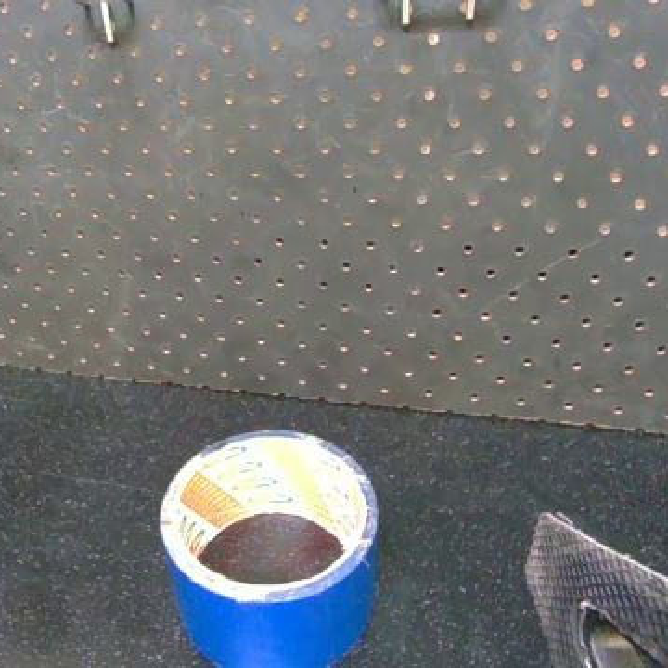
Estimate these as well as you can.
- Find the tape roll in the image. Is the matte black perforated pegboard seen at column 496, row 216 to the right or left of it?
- right
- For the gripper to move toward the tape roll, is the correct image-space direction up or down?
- down
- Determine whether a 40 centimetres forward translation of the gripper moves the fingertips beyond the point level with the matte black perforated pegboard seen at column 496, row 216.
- yes
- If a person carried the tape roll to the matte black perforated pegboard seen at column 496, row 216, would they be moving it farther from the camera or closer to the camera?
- farther
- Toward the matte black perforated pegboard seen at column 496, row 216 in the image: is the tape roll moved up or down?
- up
